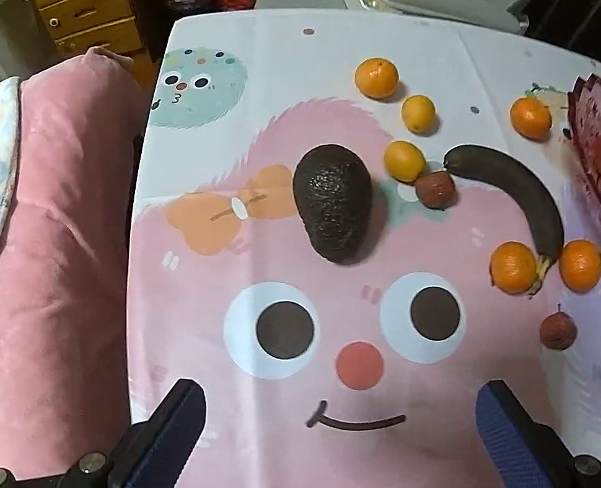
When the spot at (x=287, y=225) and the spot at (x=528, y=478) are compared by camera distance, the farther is the spot at (x=287, y=225).
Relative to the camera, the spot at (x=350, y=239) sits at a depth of 25.8 cm.
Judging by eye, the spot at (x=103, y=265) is 51.7 cm from the camera.
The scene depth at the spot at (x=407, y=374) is 25.4 cm.
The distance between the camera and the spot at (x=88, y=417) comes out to 40.7 cm.
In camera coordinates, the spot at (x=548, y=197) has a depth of 28.5 cm.
